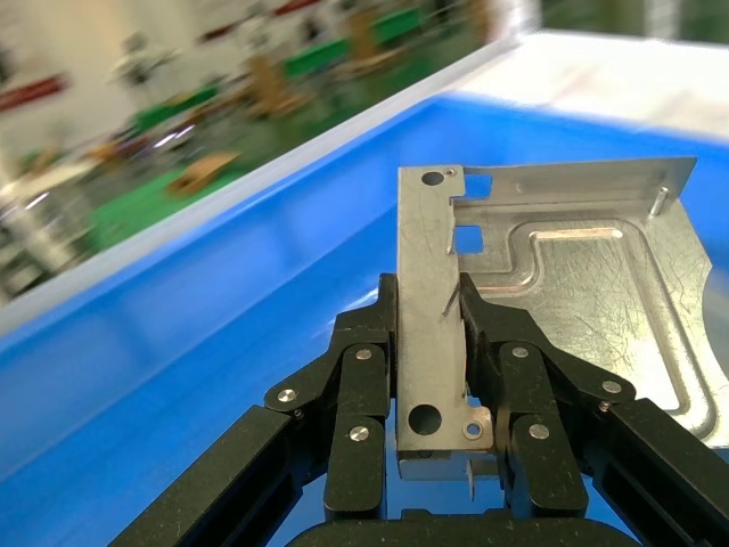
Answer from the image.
The distance between the camera and the point at (14, 27) comes out to 318 cm.
From the viewpoint of this photo, the point at (155, 368) is 34 cm away.
The nearer to the camera, of the point at (122, 115) and the blue bin at (136, 342), is the blue bin at (136, 342).
